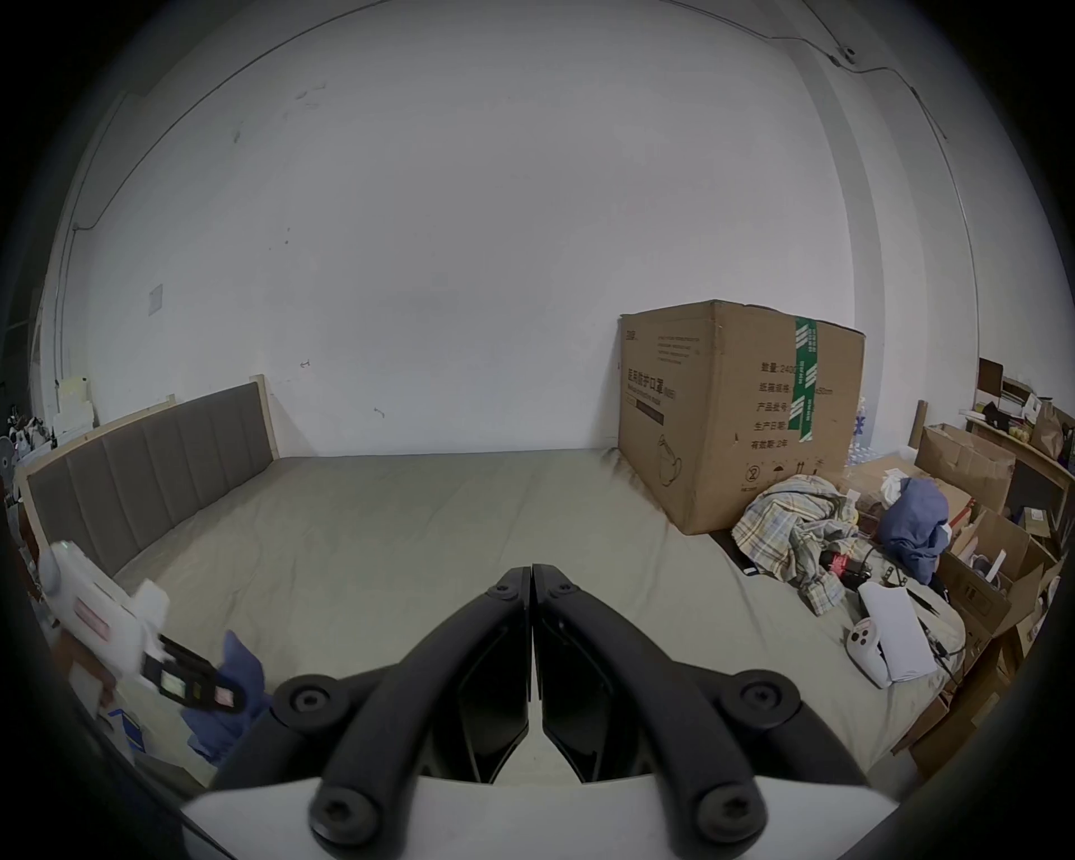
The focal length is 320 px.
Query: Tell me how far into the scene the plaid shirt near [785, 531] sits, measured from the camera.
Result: 47.3cm
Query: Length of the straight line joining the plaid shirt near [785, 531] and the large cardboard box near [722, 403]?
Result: 28.4cm
